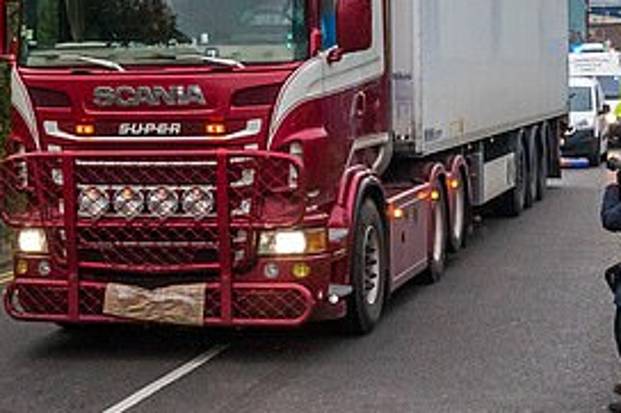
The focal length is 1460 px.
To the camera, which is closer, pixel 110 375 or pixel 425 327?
pixel 110 375

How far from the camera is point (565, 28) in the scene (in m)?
24.6

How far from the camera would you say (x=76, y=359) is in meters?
10.8

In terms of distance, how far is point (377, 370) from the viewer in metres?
10.4

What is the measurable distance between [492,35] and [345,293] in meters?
6.81

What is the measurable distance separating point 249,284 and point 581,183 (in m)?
18.3

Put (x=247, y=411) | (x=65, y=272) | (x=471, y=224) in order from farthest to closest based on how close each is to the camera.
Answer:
(x=471, y=224) → (x=65, y=272) → (x=247, y=411)

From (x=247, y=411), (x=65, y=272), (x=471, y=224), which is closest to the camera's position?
(x=247, y=411)

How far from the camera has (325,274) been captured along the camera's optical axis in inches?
421

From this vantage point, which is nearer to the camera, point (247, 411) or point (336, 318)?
point (247, 411)

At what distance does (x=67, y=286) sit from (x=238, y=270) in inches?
50.9

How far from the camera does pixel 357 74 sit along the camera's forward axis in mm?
11692

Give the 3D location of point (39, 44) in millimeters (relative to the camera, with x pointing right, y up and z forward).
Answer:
(-2054, 1230, 10910)

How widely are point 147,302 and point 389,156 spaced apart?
333 centimetres

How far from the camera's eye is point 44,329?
12.1m

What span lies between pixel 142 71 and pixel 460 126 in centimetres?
547

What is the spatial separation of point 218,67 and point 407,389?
263 cm

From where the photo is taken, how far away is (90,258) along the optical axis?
10.7 m

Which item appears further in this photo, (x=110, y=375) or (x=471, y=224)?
(x=471, y=224)

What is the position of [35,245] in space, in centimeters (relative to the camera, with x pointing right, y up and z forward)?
(-205, -29, 1077)

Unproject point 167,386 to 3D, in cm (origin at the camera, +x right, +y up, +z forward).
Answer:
(-96, -121, 985)

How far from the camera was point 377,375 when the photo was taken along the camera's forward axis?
33.7 feet

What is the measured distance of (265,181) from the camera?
10353 mm
